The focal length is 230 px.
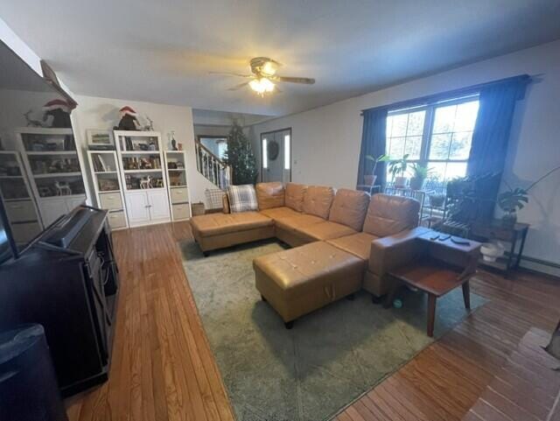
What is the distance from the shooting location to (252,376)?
1.41m

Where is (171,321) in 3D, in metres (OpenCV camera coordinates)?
(-0.91, 0.93, 1.90)

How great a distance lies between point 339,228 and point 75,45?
336 centimetres

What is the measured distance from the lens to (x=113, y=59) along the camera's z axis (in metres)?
2.58

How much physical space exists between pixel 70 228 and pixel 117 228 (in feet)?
10.5

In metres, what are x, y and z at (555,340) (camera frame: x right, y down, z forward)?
(1.52, 0.72, 1.25)

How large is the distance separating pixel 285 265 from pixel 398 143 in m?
3.21

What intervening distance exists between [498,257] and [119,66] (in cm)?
502

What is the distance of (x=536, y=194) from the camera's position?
99.1 inches

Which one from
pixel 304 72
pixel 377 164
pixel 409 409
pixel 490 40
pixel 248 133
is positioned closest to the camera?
pixel 409 409

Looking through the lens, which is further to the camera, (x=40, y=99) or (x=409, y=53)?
(x=409, y=53)

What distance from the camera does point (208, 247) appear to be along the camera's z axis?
306cm

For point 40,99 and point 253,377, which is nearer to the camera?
point 253,377

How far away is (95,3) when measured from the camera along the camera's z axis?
163 cm

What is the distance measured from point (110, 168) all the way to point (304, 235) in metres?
3.96

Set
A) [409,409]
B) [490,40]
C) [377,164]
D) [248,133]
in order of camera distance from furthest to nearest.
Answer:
[248,133] > [377,164] > [490,40] > [409,409]

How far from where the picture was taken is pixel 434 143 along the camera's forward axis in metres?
3.39

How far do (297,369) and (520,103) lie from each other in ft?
11.7

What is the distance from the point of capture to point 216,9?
1709 mm

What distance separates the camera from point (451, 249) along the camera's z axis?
73.5 inches

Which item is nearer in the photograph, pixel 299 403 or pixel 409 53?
pixel 299 403

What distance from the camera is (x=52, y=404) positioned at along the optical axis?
99 centimetres

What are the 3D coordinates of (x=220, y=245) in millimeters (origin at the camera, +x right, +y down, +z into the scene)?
(-824, 481, 3125)
